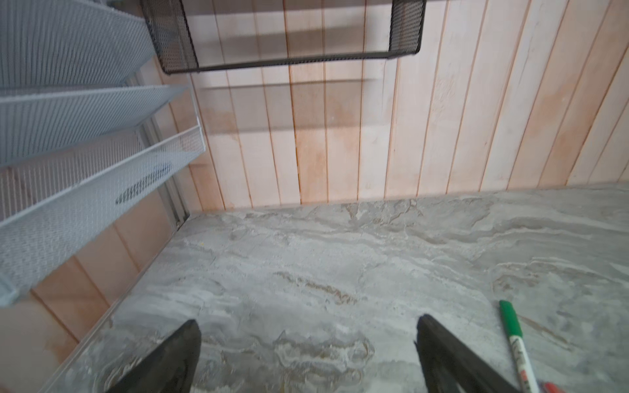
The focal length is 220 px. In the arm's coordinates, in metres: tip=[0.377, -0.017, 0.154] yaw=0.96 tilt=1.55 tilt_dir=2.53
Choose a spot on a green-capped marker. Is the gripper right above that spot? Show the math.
Green-capped marker: pixel (521, 357)
Spot straight below the gripper: below the picture
Gap right in the picture ≈ 0.194 m
Gap up in the picture ≈ 0.059 m
Picture right, in the arm's axes = (cos(yaw), sin(yaw)) = (cos(0.96), sin(0.96)) = (0.574, 0.819)
Picture up, in the arm's axes = (-sin(yaw), cos(yaw)) = (-0.819, 0.574)
Move = gap right · picture right + gap up · picture up = 0.194 · (0.574, 0.819) + 0.059 · (-0.819, 0.574) = (0.063, 0.193) m
Goal = tip + move = (0.377, -0.017) + (0.063, 0.193) = (0.440, 0.176) m
Length of the move = √(0.063² + 0.193²) = 0.203 m
Lined up (within 0.02 m)? 0.203 ≥ 0.02, so no
